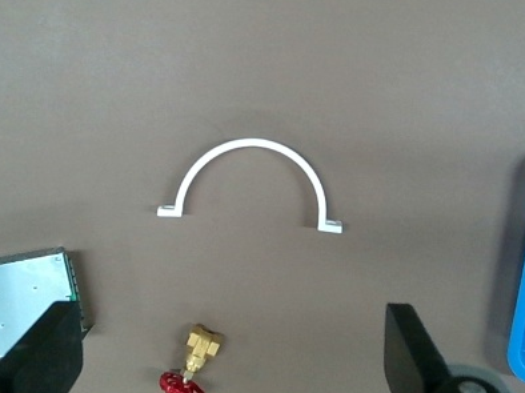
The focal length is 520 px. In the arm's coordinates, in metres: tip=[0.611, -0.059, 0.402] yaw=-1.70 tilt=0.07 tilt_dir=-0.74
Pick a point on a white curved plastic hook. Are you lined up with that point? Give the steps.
White curved plastic hook: pixel (164, 211)
Going straight down, the gripper lands at: (243, 180)
Error right in the image ≈ -0.083 m
Error up in the image ≈ -0.029 m
Image right, in the arm's axes = (cos(yaw), sin(yaw)) = (cos(-1.70), sin(-1.70)) = (-0.129, -0.992)
Image up, in the arm's axes = (-sin(yaw), cos(yaw)) = (0.992, -0.129)
Move = error right · image right + error up · image up = -0.083 · (-0.129, -0.992) + (-0.029) · (0.992, -0.129) = (-0.018, 0.086) m
Target = tip + move = (0.611, -0.059) + (-0.018, 0.086) = (0.593, 0.027) m
Length of the move = √((-0.018)² + 0.086²) = 0.088 m
Lined up (within 0.02 m)? 0.088 ≥ 0.02, so no
